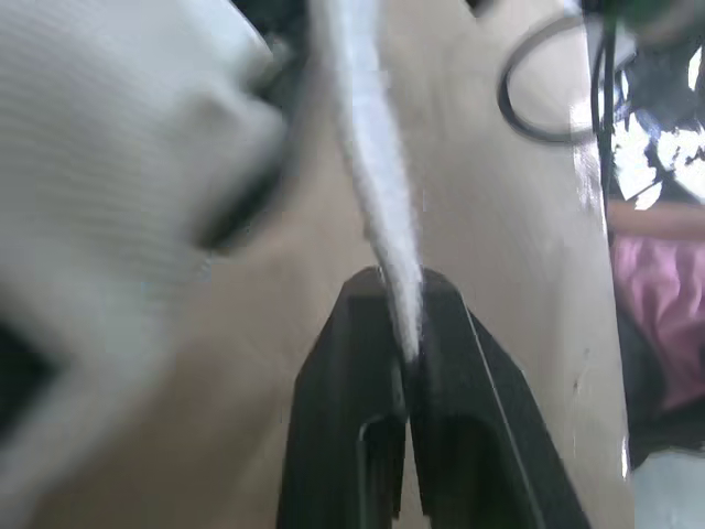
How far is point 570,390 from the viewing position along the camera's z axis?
0.165 metres

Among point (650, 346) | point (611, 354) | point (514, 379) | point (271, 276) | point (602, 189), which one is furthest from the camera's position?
point (650, 346)

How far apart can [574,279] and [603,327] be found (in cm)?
2.6

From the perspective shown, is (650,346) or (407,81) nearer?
(407,81)

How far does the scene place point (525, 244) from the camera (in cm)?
20.5

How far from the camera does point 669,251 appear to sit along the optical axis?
83.2cm

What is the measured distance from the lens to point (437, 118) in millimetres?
223

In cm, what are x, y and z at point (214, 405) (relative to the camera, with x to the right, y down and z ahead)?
(-3.0, 3.0, 9.1)

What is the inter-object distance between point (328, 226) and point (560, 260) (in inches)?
5.37

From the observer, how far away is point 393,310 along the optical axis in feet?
0.224

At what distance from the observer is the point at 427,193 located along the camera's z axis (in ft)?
0.595

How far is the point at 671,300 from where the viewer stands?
30.45 inches

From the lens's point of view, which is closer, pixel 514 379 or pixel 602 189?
pixel 514 379

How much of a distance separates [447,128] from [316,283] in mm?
137

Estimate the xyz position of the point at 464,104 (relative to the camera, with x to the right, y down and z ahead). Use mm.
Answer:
(63, -89, 250)

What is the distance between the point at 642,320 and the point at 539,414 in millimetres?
874

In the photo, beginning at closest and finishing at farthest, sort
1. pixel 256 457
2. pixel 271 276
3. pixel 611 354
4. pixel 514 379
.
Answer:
pixel 514 379 < pixel 256 457 < pixel 271 276 < pixel 611 354

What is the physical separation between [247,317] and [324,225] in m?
0.041

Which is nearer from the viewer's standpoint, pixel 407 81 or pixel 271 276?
pixel 271 276

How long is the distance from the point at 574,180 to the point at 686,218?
74.7 cm

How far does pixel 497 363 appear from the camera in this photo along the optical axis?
64 millimetres

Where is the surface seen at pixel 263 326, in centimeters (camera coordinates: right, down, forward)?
(-2.3, 1.7, 10.8)

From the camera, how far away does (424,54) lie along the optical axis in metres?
0.254
